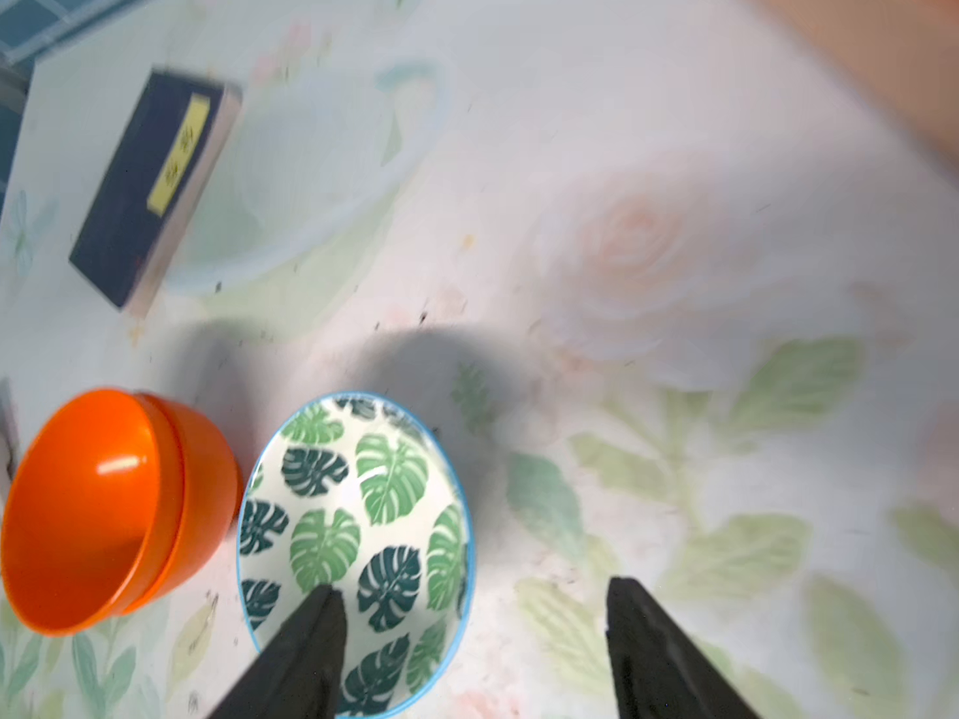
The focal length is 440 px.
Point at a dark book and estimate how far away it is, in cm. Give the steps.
Location: (180, 123)
Edge pixels: (103, 294), (200, 80)
Apparent size = √((200 - 103)² + (294 - 80)²) = 235 px
Real size ≈ 18.9 cm
Distance from the camera = focal length × real size / apparent size = 440 × 18.9 / 235 = 35.4 cm
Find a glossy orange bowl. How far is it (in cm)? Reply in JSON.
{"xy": [93, 506], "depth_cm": 26.7}
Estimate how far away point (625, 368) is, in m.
0.205
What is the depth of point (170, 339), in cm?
34.6
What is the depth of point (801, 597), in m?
0.165
